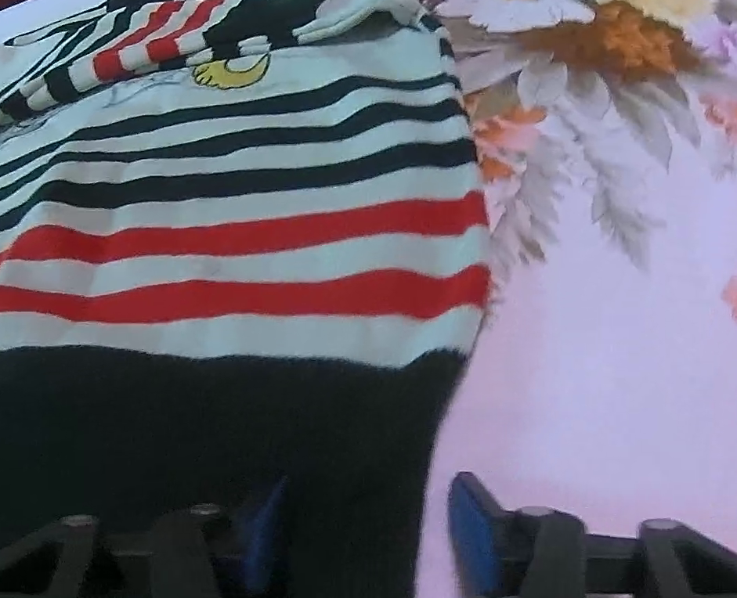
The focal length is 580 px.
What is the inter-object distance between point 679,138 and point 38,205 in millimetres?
299

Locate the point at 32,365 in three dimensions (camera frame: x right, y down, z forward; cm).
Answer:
(-12.2, 2.2, 18.6)

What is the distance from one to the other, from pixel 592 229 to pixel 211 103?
208 mm

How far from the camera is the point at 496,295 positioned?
0.189 m

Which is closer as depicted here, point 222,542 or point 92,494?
point 222,542

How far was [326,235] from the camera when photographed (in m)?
0.211

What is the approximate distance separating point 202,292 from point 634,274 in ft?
0.498

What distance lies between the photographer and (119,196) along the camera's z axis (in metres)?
0.248

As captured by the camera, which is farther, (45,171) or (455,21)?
(455,21)

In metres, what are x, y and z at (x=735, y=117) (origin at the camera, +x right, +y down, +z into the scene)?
(0.188, -0.098, 0.249)

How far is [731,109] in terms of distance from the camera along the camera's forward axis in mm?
255

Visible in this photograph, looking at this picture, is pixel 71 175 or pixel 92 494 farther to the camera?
pixel 71 175

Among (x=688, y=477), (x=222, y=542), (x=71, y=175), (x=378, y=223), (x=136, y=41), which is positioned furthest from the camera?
(x=136, y=41)

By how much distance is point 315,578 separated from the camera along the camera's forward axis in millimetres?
133

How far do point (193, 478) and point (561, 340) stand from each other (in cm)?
11.8

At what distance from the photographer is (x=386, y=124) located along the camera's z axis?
0.254m

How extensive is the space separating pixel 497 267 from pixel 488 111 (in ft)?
0.336

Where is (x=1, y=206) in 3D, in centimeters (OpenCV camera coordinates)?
(-19.7, -5.4, 26.8)

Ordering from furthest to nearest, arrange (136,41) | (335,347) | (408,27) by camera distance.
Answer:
(136,41) > (408,27) > (335,347)

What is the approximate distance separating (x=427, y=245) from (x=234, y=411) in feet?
0.281

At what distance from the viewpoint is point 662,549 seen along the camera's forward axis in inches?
3.01

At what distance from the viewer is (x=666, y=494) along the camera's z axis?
0.138 meters

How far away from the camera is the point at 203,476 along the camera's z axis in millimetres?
155
